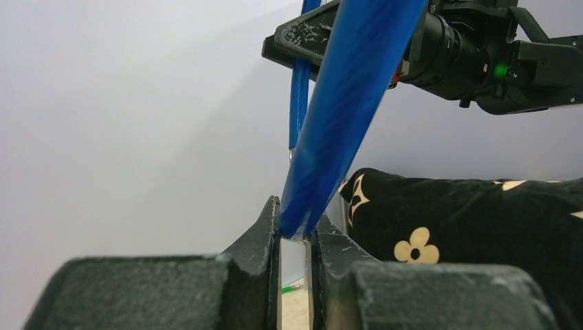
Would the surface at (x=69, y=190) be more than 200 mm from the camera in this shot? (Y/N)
Y
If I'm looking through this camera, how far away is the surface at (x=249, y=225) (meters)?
around 0.807 m
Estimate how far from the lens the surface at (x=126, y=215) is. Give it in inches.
around 23.9 in
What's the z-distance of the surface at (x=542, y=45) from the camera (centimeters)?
around 24.0 cm
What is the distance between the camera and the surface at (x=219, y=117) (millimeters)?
around 757 mm
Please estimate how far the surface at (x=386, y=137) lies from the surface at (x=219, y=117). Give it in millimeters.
around 505 mm
